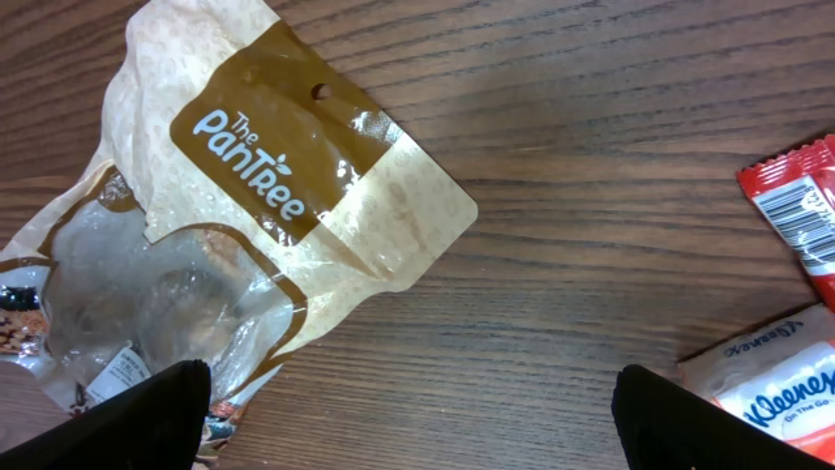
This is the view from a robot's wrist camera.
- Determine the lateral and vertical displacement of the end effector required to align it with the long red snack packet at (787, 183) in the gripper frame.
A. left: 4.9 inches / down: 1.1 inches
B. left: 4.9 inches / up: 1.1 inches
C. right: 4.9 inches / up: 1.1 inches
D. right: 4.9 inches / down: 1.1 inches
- C.
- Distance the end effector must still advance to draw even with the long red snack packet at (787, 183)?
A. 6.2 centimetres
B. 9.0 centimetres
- A.
